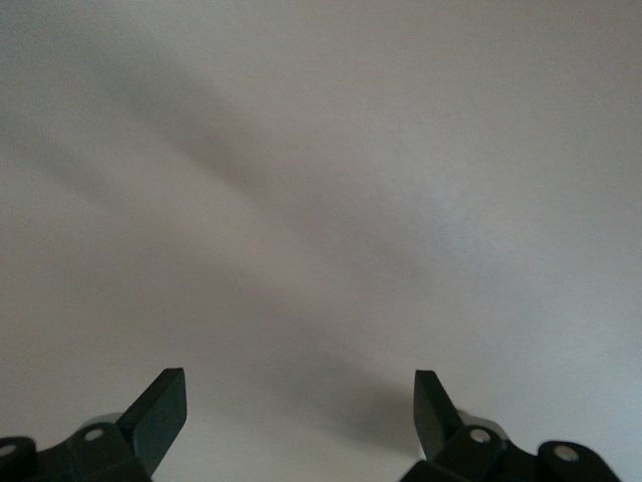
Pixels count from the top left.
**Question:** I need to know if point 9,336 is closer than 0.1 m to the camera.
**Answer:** No

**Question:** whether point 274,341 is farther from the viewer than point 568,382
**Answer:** No

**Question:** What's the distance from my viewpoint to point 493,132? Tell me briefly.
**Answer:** From the viewpoint of this photo, point 493,132 is 0.279 m away.

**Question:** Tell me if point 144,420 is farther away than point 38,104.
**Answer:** No

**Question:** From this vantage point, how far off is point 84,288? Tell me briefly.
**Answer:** Point 84,288 has a depth from the camera of 0.287 m.

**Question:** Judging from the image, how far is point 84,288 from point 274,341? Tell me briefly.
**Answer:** Point 274,341 lies at a distance from point 84,288 of about 0.151 m.

